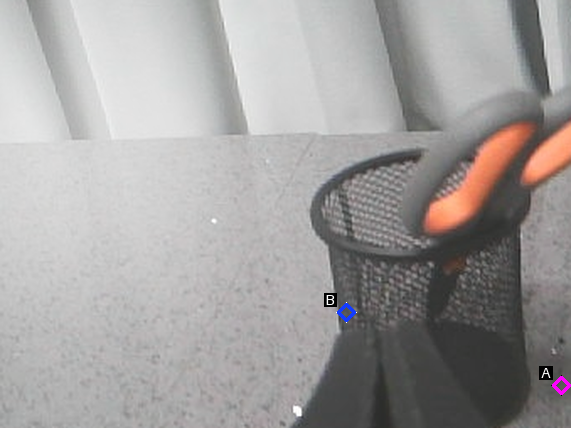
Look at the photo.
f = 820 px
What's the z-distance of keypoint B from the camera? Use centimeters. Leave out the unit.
32.3
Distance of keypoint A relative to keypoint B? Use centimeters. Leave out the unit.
10.7
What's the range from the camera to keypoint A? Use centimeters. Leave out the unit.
35.3
